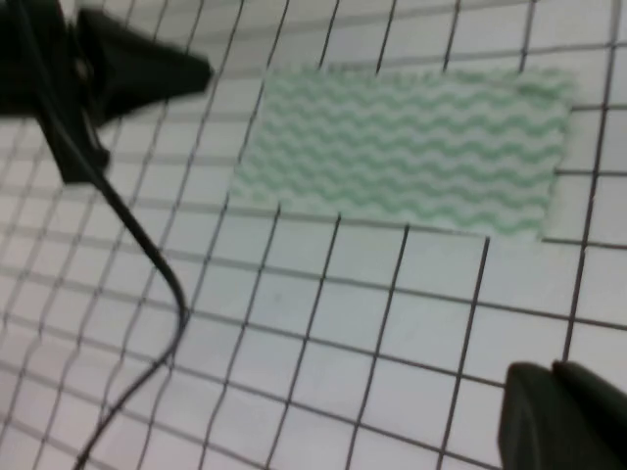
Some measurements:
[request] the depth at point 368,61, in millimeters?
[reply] 411 millimeters
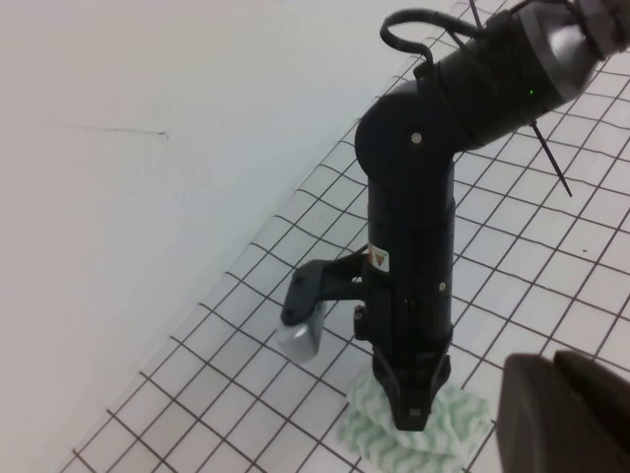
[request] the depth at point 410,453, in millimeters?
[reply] 520 millimeters
